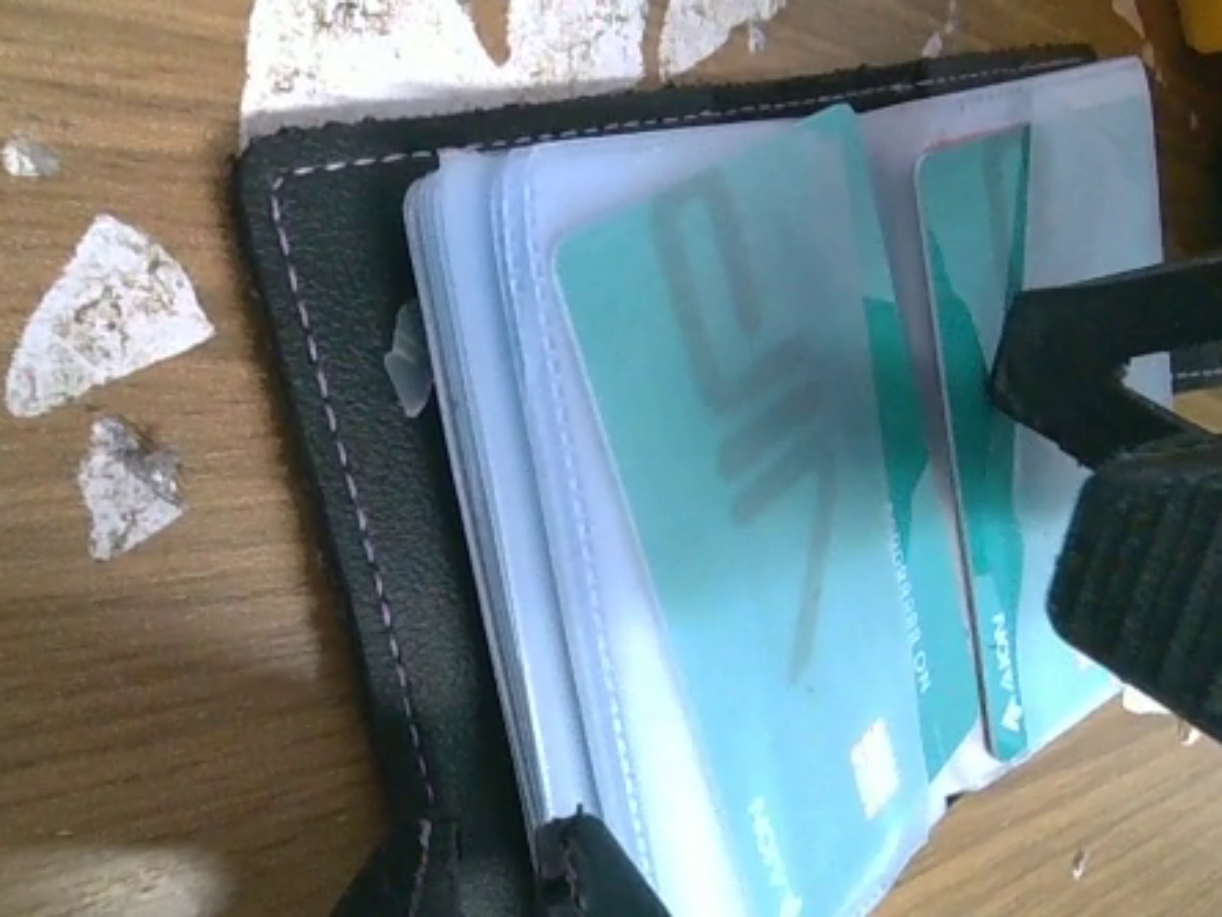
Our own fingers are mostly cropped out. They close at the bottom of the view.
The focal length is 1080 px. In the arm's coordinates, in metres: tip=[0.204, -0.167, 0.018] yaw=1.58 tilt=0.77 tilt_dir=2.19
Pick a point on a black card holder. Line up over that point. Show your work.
Black card holder: pixel (314, 188)
Going straight down, the gripper lands at: (455, 865)
Gap right in the picture ≈ -0.014 m
Gap up in the picture ≈ 0.060 m
Picture right, in the arm's axes = (cos(yaw), sin(yaw)) = (cos(1.58), sin(1.58)) = (-0.009, 1.000)
Picture up, in the arm's axes = (-sin(yaw), cos(yaw)) = (-1.000, -0.009)
Move = gap right * picture right + gap up * picture up = -0.014 * (-0.009, 1.000) + 0.060 * (-1.000, -0.009) = (-0.060, -0.015) m
Goal = tip + move = (0.204, -0.167) + (-0.060, -0.015) = (0.144, -0.182) m
Distance to move = sqrt((-0.060)^2 + (-0.015)^2) = 0.062 m
Lined up before the move (within 0.02 m)? 0.062 >= 0.02, so no
